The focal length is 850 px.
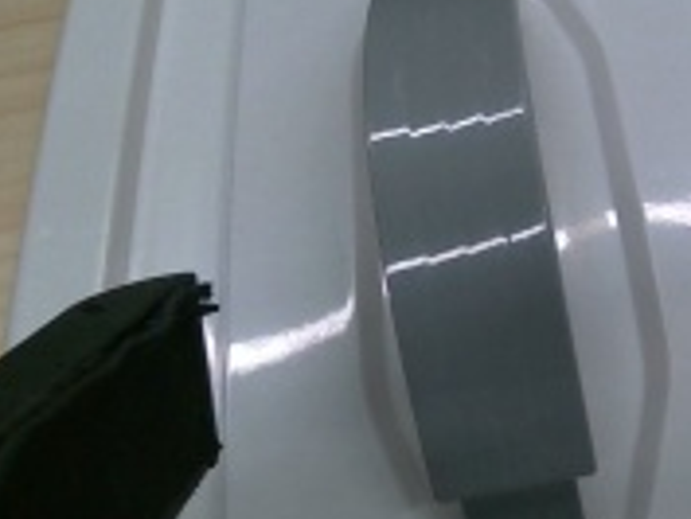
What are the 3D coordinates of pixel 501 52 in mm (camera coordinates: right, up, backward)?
(23, 31, -124)

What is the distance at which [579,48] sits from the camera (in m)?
0.180

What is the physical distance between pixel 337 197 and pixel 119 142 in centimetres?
4.4

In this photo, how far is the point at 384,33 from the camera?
5.16 inches

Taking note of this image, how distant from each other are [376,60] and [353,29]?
0.061 meters

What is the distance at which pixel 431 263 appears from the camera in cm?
11.6

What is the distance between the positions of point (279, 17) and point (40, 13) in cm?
5.7

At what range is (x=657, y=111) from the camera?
0.169 meters

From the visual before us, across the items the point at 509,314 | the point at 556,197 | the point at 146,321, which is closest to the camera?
the point at 146,321

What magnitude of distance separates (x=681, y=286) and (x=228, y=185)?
0.089 m

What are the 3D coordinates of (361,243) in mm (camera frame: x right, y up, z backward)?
(4, 3, -158)

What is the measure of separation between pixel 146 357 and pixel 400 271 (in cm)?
4.4

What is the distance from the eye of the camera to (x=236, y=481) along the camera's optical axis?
14.1 cm

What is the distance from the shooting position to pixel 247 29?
18.9cm

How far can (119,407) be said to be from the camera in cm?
7.7

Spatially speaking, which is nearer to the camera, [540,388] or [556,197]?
[540,388]

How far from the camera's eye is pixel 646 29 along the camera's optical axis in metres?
0.179

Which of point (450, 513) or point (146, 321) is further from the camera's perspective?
point (450, 513)

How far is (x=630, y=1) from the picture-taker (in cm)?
18.2

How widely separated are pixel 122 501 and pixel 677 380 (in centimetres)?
9.5

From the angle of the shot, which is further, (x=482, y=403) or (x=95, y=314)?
(x=482, y=403)

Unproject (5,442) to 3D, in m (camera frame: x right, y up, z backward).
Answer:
(-0.024, -0.013, -0.067)

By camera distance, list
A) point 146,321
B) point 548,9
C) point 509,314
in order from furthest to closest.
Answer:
1. point 548,9
2. point 509,314
3. point 146,321
